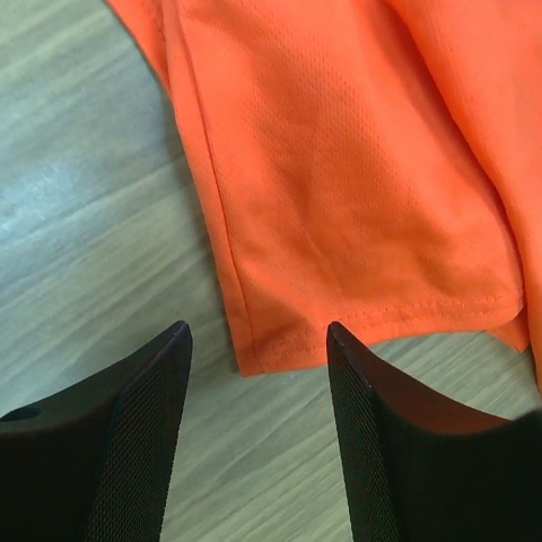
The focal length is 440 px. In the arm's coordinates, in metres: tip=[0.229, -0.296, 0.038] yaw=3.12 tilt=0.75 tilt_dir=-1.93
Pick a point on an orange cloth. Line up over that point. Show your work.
Orange cloth: at (411, 166)
Spot straight below the gripper: (244, 318)
Offset right in the picture ≈ 0.050 m
Offset up in the picture ≈ 0.055 m
Picture right, in the arm's axes = (cos(yaw), sin(yaw)) = (cos(3.12), sin(3.12)) = (-1.000, 0.022)
Picture up, in the arm's axes = (-sin(yaw), cos(yaw)) = (-0.022, -1.000)
Move = offset right · picture right + offset up · picture up = 0.050 · (-1.000, 0.022) + 0.055 · (-0.022, -1.000) = (-0.051, -0.054) m
Target = tip + move = (0.229, -0.296) + (-0.051, -0.054) = (0.178, -0.350) m
Length of the move = √((-0.051)² + (-0.054)²) = 0.074 m
Lined up already (within 0.02 m)? 0.074 ≥ 0.02, so no
